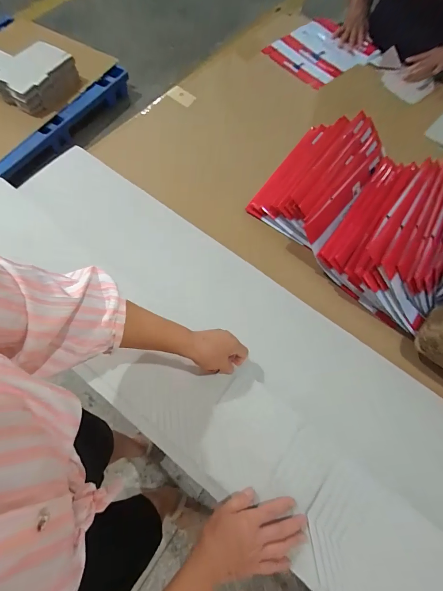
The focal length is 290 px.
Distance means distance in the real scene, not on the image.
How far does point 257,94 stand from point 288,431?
0.959 m

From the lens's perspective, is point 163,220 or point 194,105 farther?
point 194,105

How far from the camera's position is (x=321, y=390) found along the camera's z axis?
0.525 metres

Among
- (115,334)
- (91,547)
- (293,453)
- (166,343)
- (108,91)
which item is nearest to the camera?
(115,334)

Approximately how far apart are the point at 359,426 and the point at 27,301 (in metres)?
0.518

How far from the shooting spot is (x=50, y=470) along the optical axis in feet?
0.759

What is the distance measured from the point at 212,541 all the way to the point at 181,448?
127 mm

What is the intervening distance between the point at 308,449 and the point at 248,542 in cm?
15.9

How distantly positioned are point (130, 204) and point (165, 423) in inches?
19.86

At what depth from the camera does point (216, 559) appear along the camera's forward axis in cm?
38.9

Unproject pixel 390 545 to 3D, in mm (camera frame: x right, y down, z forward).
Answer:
(252, 372, 436)

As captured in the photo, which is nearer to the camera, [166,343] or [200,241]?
[166,343]

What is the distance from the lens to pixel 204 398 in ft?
1.671

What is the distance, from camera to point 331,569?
0.426 m

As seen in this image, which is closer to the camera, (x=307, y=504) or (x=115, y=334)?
(x=115, y=334)

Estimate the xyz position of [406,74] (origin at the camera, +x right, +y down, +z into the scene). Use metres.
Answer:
(0.549, -0.658, 0.870)

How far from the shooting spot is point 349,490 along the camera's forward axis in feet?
1.489

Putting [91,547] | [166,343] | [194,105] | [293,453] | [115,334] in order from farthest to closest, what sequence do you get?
[194,105] → [91,547] → [293,453] → [166,343] → [115,334]

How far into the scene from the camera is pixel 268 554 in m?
0.415

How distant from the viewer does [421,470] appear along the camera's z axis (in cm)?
44.3

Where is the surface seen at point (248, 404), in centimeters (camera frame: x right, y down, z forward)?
(4.8, 19.2, 51.5)

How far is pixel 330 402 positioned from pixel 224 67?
0.938m

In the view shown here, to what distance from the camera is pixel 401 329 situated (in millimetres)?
592
